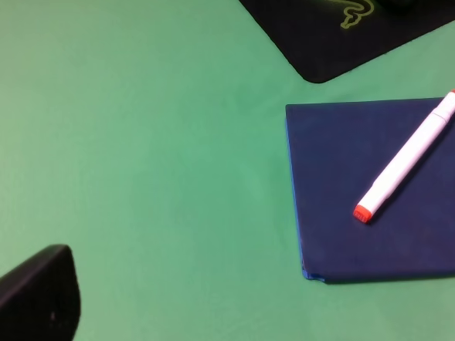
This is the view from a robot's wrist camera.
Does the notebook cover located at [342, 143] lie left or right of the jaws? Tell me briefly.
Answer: Right.
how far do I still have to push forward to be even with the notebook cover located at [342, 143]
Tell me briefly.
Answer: About 27.5 centimeters.
